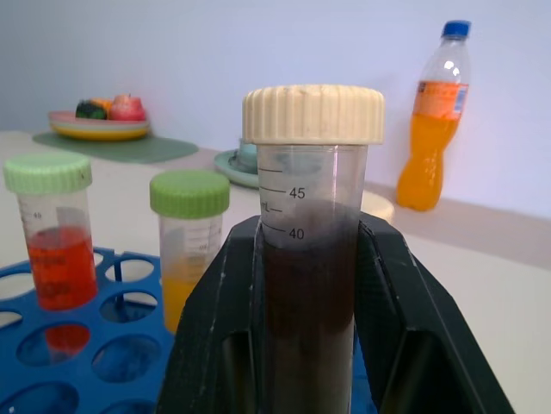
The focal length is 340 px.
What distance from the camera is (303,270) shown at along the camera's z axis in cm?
8.1

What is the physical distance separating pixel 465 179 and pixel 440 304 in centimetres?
54.2

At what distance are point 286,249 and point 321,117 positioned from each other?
3.1cm

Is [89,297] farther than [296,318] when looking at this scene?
Yes

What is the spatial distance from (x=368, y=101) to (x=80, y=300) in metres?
0.169

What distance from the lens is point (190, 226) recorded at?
0.138 meters

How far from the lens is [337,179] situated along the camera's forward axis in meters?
0.078

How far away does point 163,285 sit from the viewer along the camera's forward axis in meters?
0.161

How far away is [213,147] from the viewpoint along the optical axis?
2.417 feet

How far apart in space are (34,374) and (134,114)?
2.308 ft

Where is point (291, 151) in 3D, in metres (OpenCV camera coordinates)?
(0.004, -0.012, 0.076)

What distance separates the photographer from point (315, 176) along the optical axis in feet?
0.252

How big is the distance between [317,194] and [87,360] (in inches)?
5.06

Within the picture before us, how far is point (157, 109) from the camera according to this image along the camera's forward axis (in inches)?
30.53

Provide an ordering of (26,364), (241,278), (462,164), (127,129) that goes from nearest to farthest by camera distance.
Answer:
1. (241,278)
2. (26,364)
3. (462,164)
4. (127,129)

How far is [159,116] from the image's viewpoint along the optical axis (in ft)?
2.552

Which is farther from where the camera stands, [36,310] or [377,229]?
[36,310]

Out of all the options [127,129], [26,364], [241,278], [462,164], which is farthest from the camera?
[127,129]

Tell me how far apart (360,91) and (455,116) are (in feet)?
1.409

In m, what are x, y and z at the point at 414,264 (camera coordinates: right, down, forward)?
(0.029, 0.012, 0.070)

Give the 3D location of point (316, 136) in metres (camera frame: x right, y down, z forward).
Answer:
(0.009, -0.015, 0.073)

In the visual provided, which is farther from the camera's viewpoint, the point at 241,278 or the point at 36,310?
the point at 36,310

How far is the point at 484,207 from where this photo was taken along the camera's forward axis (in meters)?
0.522
